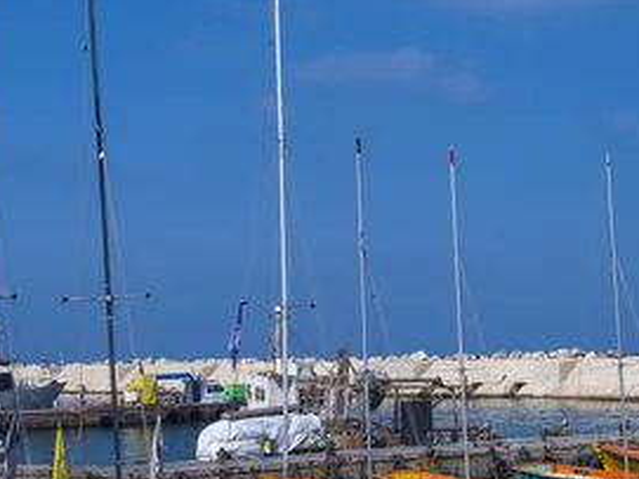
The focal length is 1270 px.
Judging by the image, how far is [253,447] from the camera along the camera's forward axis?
48.2 metres

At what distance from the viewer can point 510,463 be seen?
148 ft

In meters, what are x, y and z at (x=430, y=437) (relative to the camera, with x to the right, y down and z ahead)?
(4.42, 7.91, 50.09)

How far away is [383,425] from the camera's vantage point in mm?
54578

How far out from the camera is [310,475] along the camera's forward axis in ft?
138

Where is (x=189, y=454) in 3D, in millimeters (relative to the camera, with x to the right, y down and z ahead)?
(-6052, 10083, 59684)

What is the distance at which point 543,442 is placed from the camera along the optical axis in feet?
159

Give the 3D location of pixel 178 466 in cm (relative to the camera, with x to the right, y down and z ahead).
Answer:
(-471, 759, 4261)

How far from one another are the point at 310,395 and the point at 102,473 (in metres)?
21.0

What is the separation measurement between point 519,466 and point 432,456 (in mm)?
3343

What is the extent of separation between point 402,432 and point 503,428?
22.5 m

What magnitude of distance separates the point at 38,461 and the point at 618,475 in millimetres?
30616

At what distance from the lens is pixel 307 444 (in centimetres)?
4978

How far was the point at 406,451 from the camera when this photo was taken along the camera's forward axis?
4460 cm

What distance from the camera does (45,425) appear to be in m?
77.9

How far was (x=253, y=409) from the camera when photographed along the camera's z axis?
69.5 m
